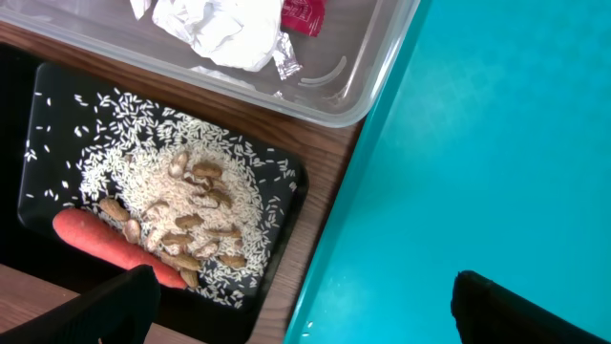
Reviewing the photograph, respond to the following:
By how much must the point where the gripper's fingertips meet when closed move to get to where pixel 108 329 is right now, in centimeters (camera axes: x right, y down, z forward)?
(-4.7, 0.4, -2.2)

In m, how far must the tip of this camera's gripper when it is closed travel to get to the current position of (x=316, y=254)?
0.192

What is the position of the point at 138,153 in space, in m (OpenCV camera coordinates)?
(-0.150, -0.018, 0.276)

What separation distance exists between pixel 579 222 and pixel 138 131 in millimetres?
385

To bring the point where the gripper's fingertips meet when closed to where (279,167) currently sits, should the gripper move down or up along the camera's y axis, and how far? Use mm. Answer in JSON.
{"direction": "up", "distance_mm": 38}

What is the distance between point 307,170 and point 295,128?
0.038 metres

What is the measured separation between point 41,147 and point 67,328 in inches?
12.03

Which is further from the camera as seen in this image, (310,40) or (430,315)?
(430,315)

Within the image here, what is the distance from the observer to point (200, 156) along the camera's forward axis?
27.0cm

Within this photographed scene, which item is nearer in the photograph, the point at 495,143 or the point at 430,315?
the point at 495,143

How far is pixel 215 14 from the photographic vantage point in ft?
0.642

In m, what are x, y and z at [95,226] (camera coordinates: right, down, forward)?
(-0.194, 0.050, 0.283)

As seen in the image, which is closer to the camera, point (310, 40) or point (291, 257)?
point (310, 40)

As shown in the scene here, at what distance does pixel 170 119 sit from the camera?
267 mm

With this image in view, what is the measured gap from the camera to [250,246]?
28.7 centimetres

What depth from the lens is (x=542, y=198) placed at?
0.838 ft

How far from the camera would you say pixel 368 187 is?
26.7 cm

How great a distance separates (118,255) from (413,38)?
1.035 ft

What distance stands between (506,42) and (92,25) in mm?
332

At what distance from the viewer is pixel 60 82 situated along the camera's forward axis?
27.0cm

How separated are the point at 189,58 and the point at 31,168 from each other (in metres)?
0.192

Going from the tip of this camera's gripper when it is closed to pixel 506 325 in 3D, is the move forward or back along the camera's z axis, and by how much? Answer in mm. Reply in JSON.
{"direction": "back", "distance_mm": 24}

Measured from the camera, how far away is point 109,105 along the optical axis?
0.270 m

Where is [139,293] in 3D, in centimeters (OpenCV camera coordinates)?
(-4.6, 3.3, 8.5)

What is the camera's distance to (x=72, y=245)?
28.1 centimetres
